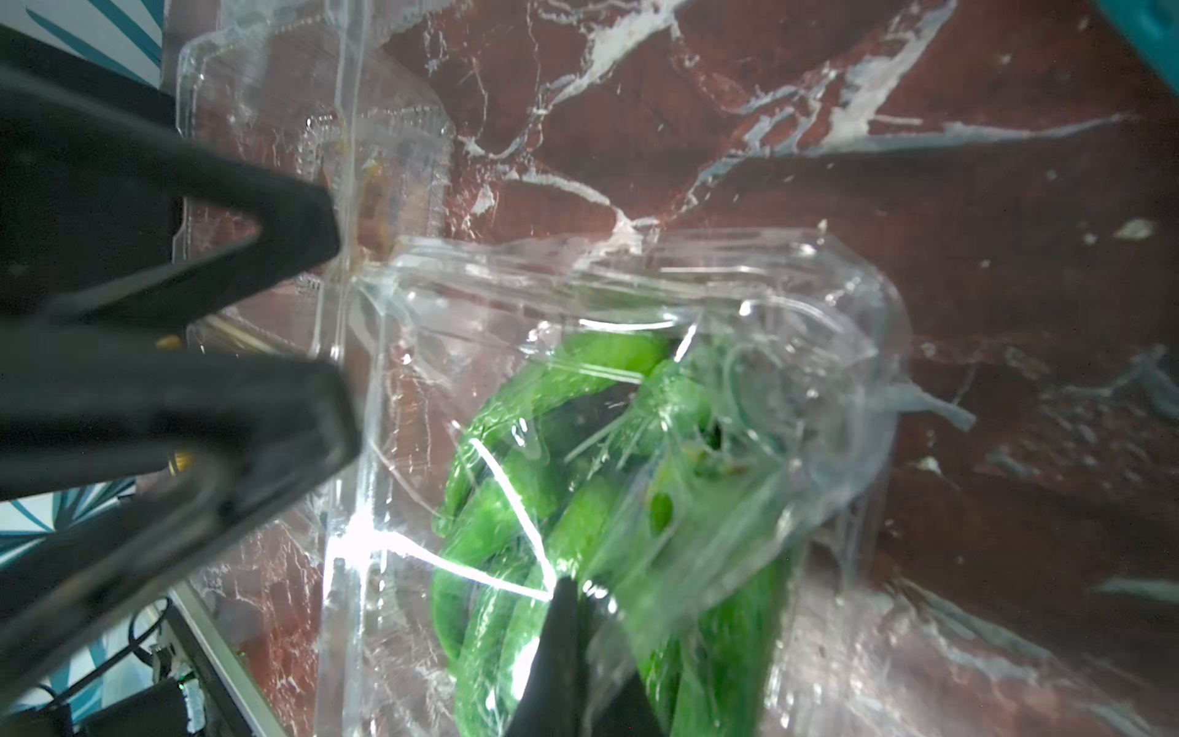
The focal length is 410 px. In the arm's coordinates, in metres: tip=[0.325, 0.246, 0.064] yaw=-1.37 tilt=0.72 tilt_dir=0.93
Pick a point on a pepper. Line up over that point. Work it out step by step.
Pepper: pixel (554, 385)
Going straight down, the gripper lands at: (661, 530)
Error right in the image ≈ -0.025 m
Error up in the image ≈ 0.046 m
Image right, in the arm's axes = (cos(yaw), sin(yaw)) = (cos(-1.37), sin(-1.37)) = (0.199, -0.980)
Image up, in the arm's axes = (-sin(yaw), cos(yaw)) = (0.980, 0.199)
Move = error right * image right + error up * image up = -0.025 * (0.199, -0.980) + 0.046 * (0.980, 0.199) = (0.040, 0.034) m
New position = tip + move = (0.325, 0.246) + (0.040, 0.034) = (0.365, 0.280) m
Length of the move = sqrt(0.040^2 + 0.034^2) = 0.052 m
Lined up already (within 0.02 m)? 0.052 >= 0.02, so no
